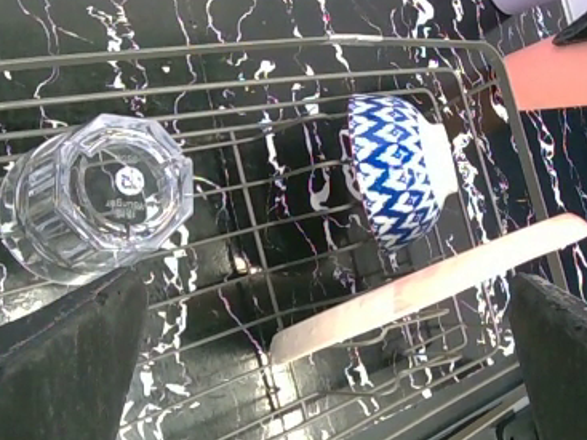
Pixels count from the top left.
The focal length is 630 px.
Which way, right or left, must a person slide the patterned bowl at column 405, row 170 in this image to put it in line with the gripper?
left
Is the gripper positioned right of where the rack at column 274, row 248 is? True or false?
true
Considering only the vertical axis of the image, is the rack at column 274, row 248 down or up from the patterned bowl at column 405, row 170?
down
